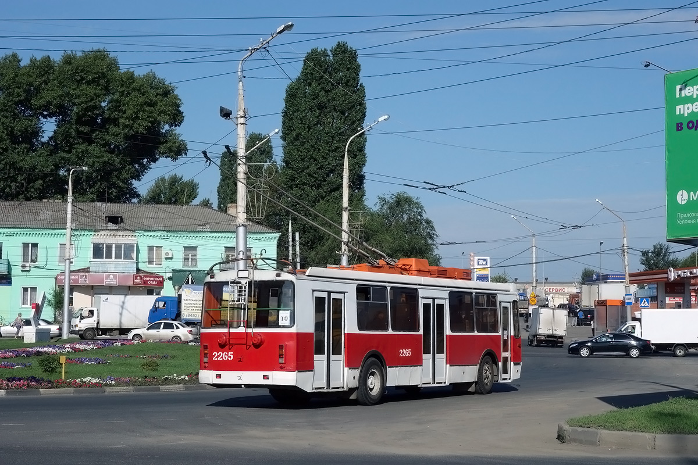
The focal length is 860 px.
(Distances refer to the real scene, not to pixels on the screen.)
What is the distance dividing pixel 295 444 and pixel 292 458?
143 cm

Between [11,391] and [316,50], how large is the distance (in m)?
52.2

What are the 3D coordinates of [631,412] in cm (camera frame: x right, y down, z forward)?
(423, 269, 1284)

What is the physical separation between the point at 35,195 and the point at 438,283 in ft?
179

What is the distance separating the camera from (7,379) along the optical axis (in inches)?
840

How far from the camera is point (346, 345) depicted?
1714cm

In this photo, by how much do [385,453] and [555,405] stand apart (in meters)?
7.74

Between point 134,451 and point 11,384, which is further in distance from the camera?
point 11,384

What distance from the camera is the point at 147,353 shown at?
1309 inches

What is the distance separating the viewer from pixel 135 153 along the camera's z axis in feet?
229

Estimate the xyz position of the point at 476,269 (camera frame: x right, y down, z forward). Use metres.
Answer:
(6.55, 1.93, 44.31)

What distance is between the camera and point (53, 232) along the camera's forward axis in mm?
62688

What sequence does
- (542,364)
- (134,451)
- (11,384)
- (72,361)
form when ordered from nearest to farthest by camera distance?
(134,451)
(11,384)
(72,361)
(542,364)

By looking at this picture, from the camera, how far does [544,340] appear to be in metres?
58.0

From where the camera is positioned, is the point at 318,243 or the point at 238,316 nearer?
the point at 238,316

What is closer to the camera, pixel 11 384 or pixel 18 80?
pixel 11 384

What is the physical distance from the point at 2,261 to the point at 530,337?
37.8 meters

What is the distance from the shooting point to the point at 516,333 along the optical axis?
22906 millimetres

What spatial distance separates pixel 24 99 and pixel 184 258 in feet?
56.0

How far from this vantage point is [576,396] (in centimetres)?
2078

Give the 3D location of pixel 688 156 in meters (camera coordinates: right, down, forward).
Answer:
(5.55, -1.24, 14.04)

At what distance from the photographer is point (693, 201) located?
1392 centimetres

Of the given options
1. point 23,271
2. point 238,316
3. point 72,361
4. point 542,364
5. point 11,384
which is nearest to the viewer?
point 238,316
